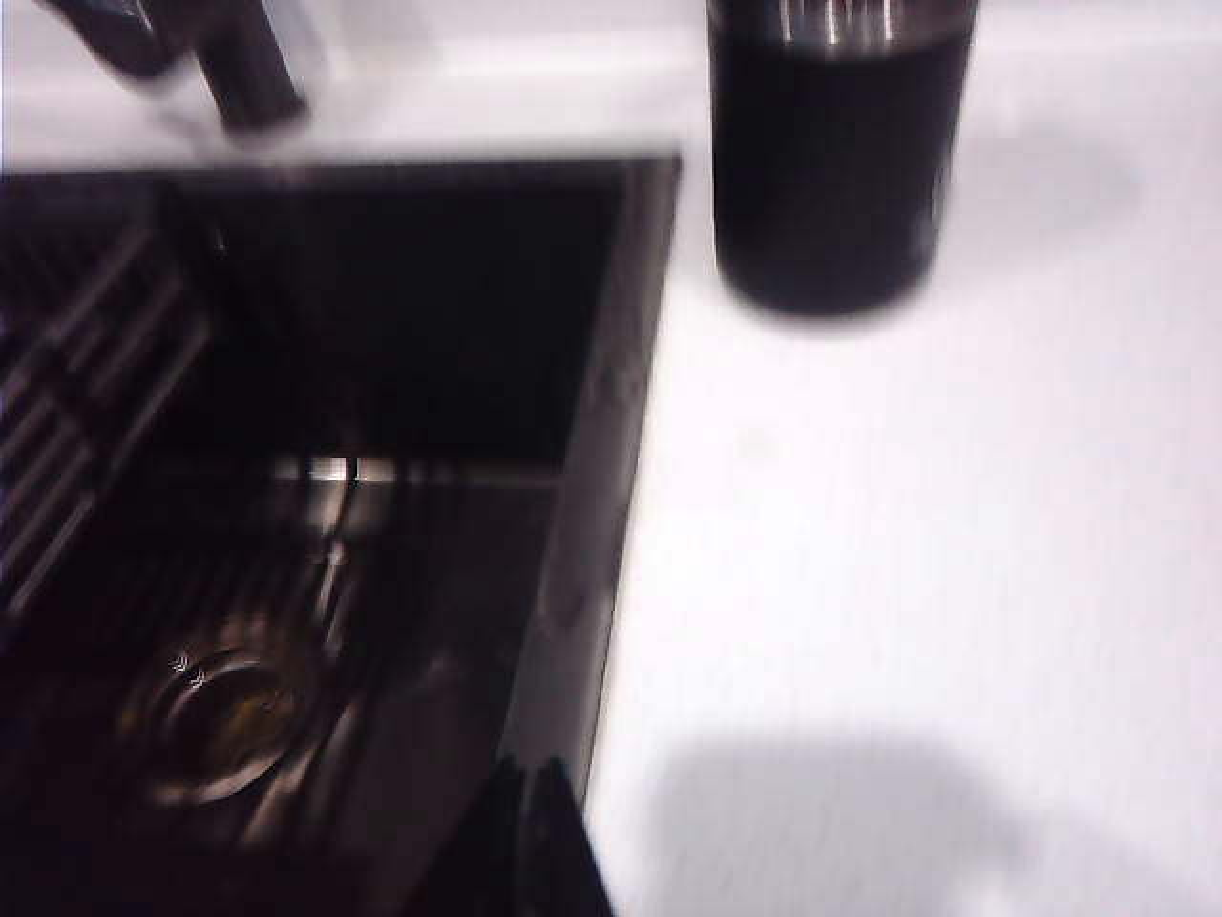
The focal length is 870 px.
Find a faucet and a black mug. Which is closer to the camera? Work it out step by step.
Faucet: at (138, 37), depth ≈ 38.6 cm
Black mug: at (837, 94), depth ≈ 25.7 cm
Comparison: 25.7 < 38.6
Closer: black mug
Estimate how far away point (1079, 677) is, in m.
0.228
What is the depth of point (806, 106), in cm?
26.2
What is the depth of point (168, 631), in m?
0.512
